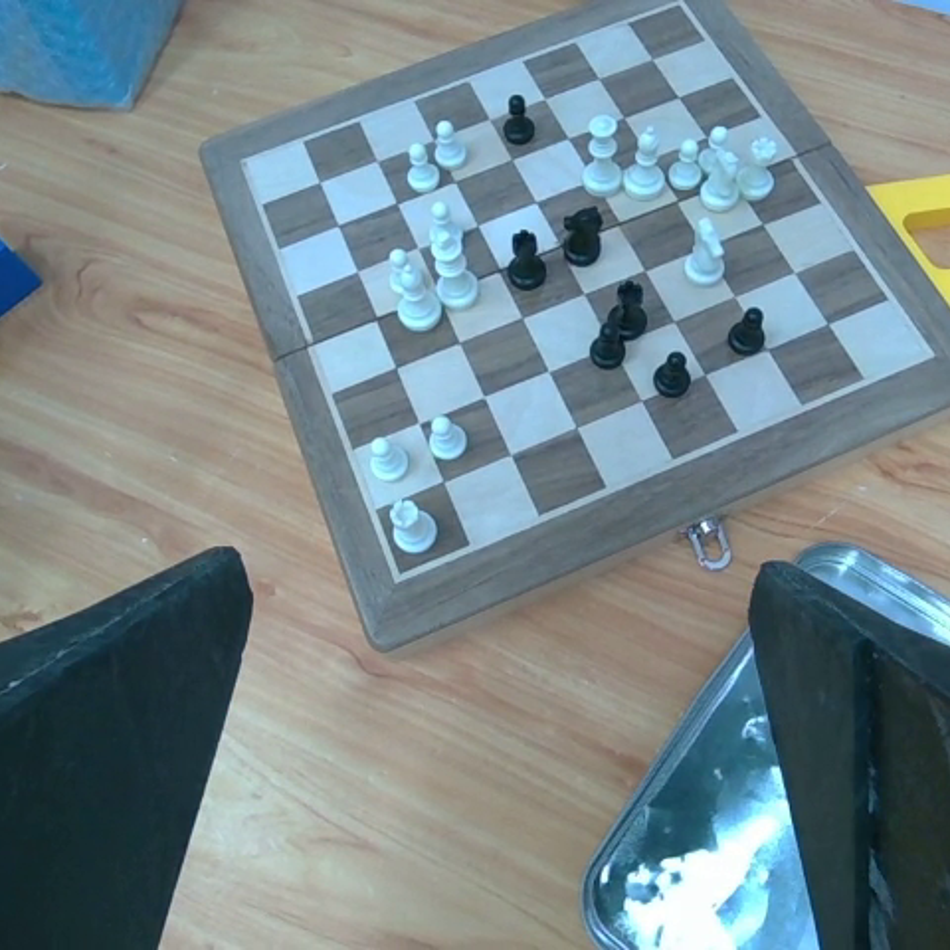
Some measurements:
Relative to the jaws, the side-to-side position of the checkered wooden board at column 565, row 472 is 2 cm right.
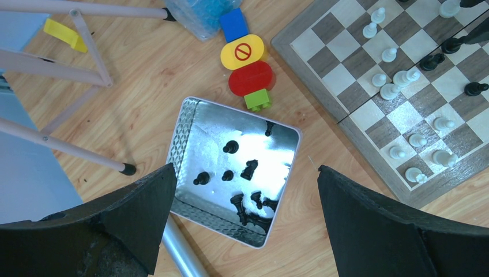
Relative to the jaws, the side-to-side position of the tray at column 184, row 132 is 10 cm left.
